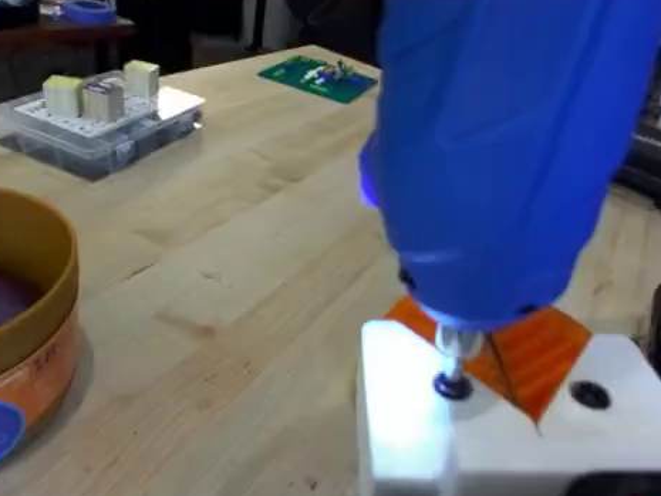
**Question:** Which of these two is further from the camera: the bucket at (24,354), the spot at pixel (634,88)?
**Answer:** bucket at (24,354)

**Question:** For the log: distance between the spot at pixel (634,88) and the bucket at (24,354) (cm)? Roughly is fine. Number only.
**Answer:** 26

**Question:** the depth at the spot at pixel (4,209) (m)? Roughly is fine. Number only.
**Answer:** 0.30

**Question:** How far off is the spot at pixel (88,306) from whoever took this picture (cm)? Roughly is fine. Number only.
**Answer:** 37

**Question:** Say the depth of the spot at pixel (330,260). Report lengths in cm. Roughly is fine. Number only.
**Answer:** 47

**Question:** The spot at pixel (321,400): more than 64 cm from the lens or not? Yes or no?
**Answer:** No.

